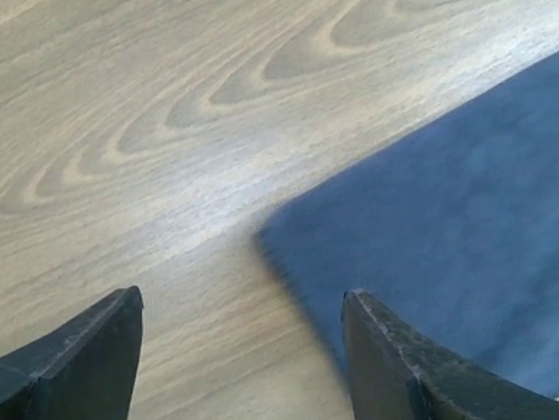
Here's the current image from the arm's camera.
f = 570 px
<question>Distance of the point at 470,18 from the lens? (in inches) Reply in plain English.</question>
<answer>Its depth is about 10.7 in.</answer>
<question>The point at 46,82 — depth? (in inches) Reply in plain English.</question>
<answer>10.7 in, roughly.</answer>
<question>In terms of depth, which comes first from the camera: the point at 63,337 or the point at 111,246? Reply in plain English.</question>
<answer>That's the point at 63,337.</answer>
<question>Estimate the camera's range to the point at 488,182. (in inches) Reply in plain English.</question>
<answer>Depth: 10.5 in.</answer>
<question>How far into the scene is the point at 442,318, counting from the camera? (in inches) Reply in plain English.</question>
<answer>Its depth is about 10.5 in.</answer>
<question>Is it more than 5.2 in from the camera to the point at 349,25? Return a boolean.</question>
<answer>true</answer>
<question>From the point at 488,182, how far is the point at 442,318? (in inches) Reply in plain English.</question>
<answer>It comes to 2.6 in.</answer>
